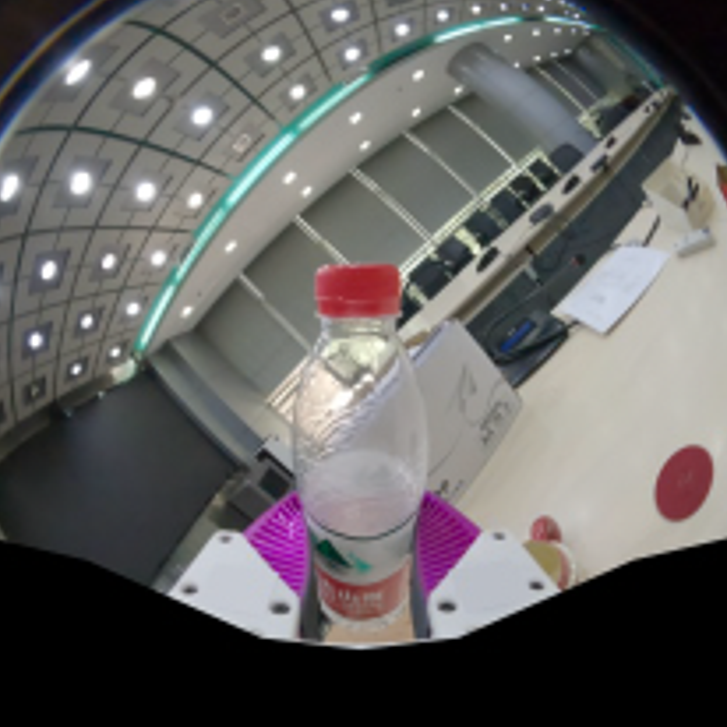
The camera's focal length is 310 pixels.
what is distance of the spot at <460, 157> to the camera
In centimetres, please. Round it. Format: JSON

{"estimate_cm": 466}

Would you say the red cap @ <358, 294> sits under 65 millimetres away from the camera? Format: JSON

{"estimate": false}

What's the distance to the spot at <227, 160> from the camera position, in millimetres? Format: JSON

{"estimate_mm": 2226}

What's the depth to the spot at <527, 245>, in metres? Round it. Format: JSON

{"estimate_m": 1.53}

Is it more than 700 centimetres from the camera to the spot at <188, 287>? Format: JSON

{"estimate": false}

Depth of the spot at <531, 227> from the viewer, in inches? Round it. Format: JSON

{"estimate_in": 64}

